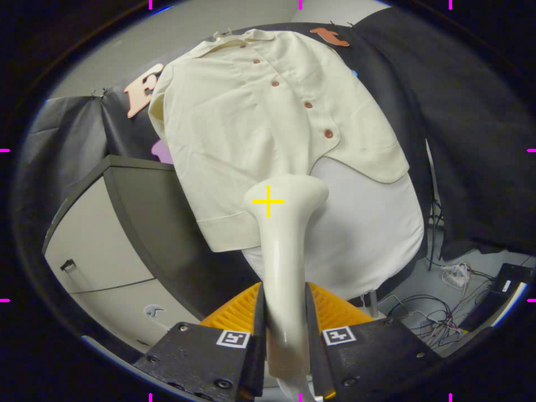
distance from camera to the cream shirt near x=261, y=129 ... 28 cm
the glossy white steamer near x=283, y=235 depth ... 14 cm
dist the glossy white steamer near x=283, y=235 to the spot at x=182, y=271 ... 16 cm
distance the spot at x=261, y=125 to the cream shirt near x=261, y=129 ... 1 cm
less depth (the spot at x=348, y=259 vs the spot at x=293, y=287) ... the spot at x=293, y=287
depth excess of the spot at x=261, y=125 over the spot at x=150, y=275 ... 12 cm
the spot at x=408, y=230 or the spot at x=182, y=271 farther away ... the spot at x=408, y=230
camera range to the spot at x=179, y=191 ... 29 cm
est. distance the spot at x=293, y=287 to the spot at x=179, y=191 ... 26 cm
